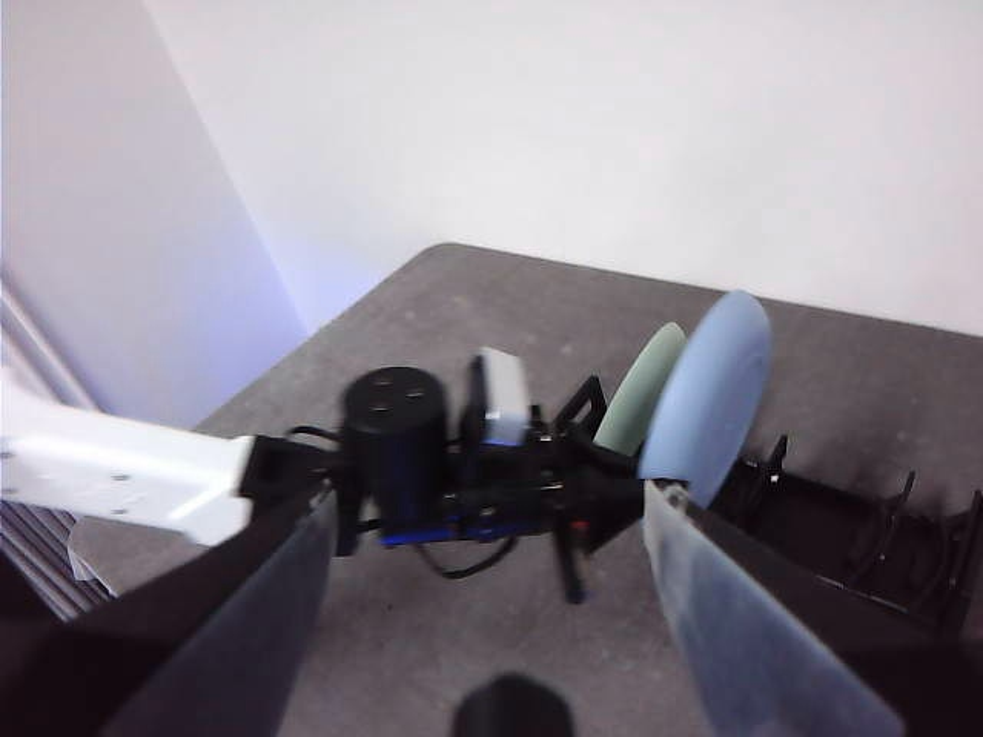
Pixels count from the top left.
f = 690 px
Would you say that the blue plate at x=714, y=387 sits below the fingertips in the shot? no
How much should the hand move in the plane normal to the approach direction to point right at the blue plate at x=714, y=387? right 0.134 m, then down 0.098 m
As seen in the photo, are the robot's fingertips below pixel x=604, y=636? no
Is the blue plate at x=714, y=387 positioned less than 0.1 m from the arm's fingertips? no
